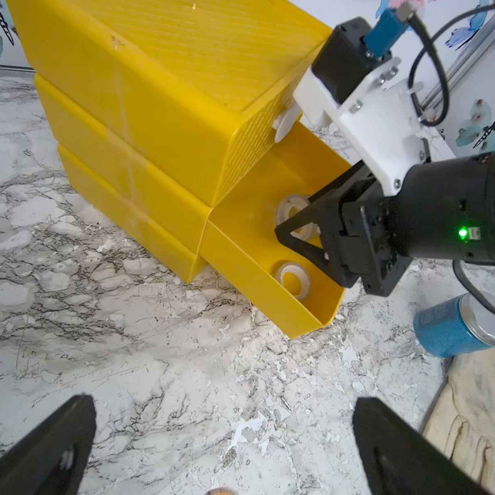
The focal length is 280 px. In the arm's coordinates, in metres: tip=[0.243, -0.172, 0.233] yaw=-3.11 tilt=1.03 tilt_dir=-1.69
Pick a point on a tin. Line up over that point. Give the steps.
Tin: at (441, 328)
Spot straight below the gripper: (170, 423)
Offset right in the image ≈ 0.336 m
Offset up in the image ≈ 0.099 m
Image right, in the arm's axes = (cos(yaw), sin(yaw)) = (cos(-3.11), sin(-3.11)) = (-1.000, -0.032)
Image up, in the arm's axes = (-sin(yaw), cos(yaw)) = (0.032, -1.000)
Move = offset right × image right + offset up × image up = 0.336 × (-1.000, -0.032) + 0.099 × (0.032, -1.000) = (-0.333, -0.110) m
Target = tip + move = (0.243, -0.172) + (-0.333, -0.110) = (-0.090, -0.282) m
Distance to move = √((-0.333)² + (-0.110)²) = 0.351 m
Lined up already (within 0.02 m)? 0.351 ≥ 0.02, so no
